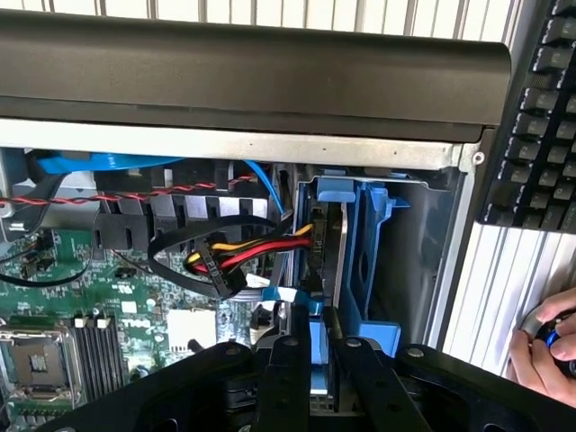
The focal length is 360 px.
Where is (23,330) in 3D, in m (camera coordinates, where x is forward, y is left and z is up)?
(0.333, 0.251, -0.106)

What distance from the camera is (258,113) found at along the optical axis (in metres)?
0.132

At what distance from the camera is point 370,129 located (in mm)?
134

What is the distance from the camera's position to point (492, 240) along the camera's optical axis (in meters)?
0.336

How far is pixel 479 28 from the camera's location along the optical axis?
0.274 metres

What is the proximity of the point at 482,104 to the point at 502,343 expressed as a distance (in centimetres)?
34.0

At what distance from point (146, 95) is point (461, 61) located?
0.378 ft

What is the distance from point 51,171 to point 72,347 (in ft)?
0.838

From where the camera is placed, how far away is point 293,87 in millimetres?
128

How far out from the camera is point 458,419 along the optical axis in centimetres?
9.2

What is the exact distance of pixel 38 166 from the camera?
0.163 metres

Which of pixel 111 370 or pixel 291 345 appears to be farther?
pixel 111 370

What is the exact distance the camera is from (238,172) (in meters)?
0.204

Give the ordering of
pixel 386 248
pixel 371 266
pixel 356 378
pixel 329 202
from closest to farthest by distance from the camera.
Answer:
1. pixel 356 378
2. pixel 329 202
3. pixel 371 266
4. pixel 386 248

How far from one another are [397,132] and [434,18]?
0.647ft

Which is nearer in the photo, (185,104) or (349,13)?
(185,104)

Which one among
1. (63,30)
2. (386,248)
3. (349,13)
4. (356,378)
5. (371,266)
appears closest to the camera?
(356,378)

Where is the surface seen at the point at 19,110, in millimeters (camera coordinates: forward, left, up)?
(131, 100, 41)

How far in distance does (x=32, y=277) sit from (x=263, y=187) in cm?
25.1

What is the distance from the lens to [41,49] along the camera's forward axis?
0.123 m

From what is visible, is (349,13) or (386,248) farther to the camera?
(349,13)

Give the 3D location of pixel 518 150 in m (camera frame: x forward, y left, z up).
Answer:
(0.272, -0.179, 0.054)
